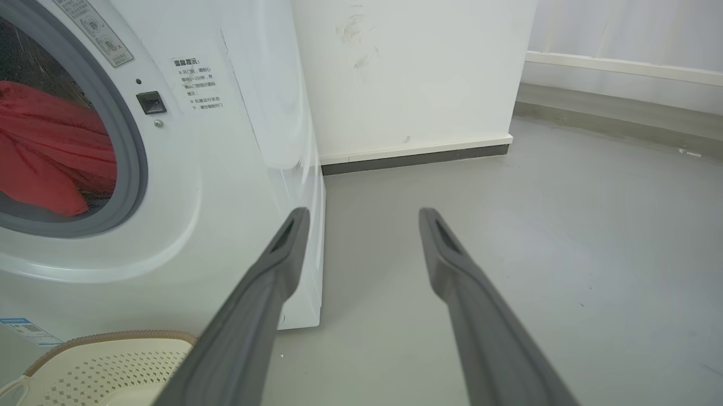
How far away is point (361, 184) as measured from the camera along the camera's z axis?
38.86 inches

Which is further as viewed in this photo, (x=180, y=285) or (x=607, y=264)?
(x=607, y=264)

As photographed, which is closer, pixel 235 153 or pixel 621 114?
pixel 235 153

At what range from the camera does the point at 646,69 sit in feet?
3.681

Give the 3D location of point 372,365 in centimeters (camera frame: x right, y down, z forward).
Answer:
(2.4, 31.2, 51.6)

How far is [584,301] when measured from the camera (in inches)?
22.32

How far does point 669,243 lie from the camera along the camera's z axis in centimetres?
64.9

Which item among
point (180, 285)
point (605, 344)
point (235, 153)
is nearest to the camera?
point (235, 153)

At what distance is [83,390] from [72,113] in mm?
482

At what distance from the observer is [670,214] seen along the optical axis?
2.380 feet

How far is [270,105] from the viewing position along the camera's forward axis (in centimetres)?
38.2

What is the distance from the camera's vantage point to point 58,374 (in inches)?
16.88

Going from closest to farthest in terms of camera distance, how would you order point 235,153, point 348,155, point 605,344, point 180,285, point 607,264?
point 235,153, point 180,285, point 605,344, point 607,264, point 348,155

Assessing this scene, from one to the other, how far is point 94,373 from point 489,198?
1010 millimetres

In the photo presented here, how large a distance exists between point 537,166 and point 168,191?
3.485 ft

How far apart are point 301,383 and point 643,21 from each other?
180.1 centimetres

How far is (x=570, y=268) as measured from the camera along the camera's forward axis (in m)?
0.636

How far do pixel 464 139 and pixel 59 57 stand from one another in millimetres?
995

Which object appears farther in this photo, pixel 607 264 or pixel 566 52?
pixel 566 52

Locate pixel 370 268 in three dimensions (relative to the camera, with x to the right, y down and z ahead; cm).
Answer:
(2.8, 17.2, 69.7)

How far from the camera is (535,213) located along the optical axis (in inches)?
30.96

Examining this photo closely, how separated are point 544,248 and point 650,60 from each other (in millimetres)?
1172

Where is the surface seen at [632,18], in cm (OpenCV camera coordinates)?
(118.9, -78.7, 113.5)
